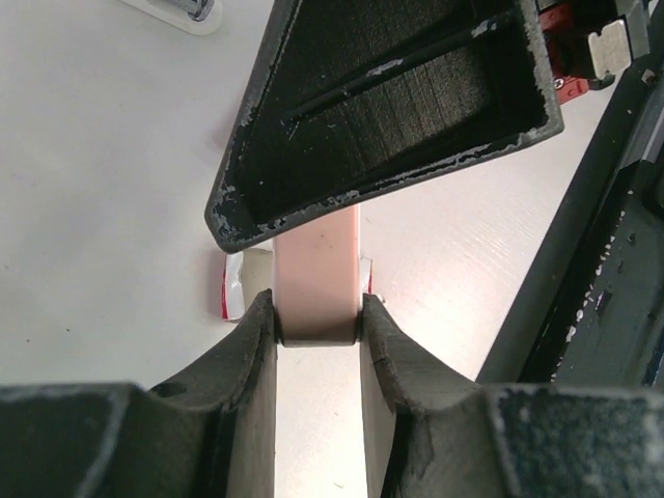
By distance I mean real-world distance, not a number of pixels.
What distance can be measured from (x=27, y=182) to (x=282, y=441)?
178 millimetres

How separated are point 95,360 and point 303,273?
5.68 inches

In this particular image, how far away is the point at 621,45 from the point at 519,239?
7.97 inches

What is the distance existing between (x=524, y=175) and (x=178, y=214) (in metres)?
0.21

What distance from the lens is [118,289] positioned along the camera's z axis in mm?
215

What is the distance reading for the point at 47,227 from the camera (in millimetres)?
214

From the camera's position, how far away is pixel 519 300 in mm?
271

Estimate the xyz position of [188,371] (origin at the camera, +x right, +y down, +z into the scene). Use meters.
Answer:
(-0.027, 0.023, 0.085)

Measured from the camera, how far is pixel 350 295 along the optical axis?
0.12m

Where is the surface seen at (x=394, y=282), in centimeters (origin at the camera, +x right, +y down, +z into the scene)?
(3.5, 1.9, 25.2)

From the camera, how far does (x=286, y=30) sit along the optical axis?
0.09 meters

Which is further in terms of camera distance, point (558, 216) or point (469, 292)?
point (558, 216)

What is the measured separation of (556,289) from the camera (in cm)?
28.4

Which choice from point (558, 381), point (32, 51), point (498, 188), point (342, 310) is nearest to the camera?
point (342, 310)

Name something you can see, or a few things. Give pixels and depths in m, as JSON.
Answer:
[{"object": "stapler", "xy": [319, 274], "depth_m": 0.116}]

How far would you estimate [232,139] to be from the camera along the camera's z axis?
10.4 cm

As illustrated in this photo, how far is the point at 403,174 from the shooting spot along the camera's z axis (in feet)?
0.33

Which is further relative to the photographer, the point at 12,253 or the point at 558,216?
the point at 558,216
